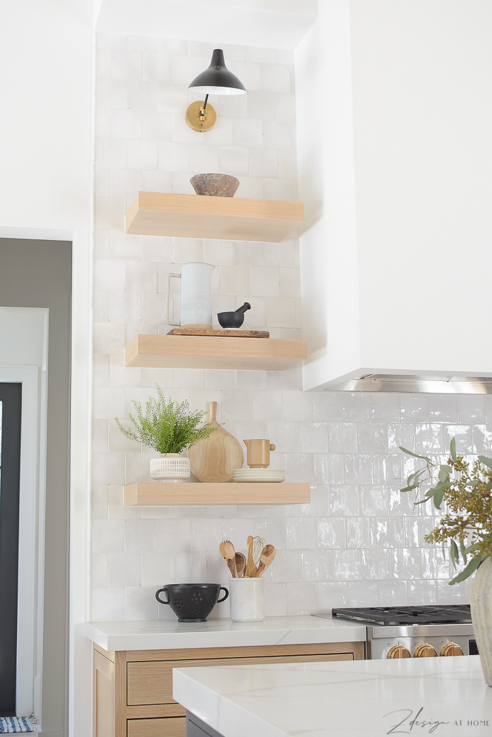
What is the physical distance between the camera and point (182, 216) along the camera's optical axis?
3082 millimetres

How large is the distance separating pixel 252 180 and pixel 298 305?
1.92 feet

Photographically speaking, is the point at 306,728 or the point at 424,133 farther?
the point at 424,133

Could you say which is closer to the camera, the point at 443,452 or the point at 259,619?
the point at 259,619

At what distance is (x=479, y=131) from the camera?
10.0ft

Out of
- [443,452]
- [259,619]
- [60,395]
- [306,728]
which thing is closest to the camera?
[306,728]

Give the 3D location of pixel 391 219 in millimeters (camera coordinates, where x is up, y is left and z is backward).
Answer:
(544, -532, -2887)

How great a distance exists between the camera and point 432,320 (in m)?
2.88

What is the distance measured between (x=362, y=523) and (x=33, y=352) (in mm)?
3030

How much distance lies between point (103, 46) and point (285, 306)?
135 cm

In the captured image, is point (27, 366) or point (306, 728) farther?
point (27, 366)

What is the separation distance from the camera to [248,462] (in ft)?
10.0

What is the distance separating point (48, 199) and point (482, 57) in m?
1.83

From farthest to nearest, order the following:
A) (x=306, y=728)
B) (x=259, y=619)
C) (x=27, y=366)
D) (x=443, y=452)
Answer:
(x=27, y=366), (x=443, y=452), (x=259, y=619), (x=306, y=728)

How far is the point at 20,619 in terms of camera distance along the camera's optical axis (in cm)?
523

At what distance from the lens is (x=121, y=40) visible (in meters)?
3.37

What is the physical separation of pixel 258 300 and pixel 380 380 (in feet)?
2.07

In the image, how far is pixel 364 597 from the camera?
3.21 metres

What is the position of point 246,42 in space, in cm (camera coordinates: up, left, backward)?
(145, 0, -350)

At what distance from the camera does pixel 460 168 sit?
3.01 meters

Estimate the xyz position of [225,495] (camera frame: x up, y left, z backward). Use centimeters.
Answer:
(-47, 7, -291)

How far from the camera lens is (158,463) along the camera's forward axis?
293cm

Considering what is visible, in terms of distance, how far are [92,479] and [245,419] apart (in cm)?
66
